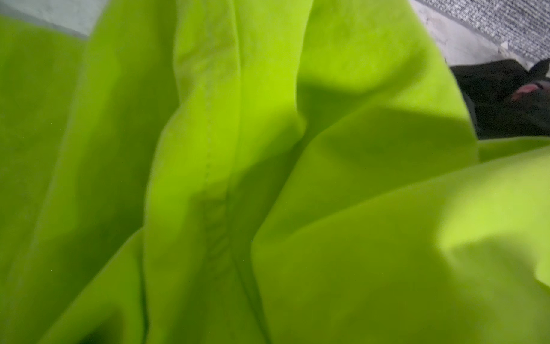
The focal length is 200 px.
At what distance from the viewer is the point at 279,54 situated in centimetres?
7.8

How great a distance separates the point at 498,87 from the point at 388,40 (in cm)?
26.4

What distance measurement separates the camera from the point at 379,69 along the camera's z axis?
0.08 m

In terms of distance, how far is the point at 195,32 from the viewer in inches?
2.90

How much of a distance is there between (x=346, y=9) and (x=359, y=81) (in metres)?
0.03

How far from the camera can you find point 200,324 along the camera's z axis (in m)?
0.07

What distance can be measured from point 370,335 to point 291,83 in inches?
3.36

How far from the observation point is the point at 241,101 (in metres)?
0.07

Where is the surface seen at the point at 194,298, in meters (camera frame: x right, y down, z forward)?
(-0.027, 0.040, 0.068)

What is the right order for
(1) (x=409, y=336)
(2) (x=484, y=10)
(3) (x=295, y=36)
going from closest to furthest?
(1) (x=409, y=336) < (3) (x=295, y=36) < (2) (x=484, y=10)

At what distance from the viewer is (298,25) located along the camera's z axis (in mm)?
80

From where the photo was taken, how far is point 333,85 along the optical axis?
0.09 meters

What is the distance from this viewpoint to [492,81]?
0.23 meters

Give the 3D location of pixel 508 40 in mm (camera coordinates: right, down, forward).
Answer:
(402, -213, 339)

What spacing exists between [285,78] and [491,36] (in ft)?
1.43

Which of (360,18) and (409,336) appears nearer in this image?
(409,336)

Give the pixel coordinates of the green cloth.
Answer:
[266,180]

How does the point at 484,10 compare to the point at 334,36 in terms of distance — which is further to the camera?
the point at 484,10
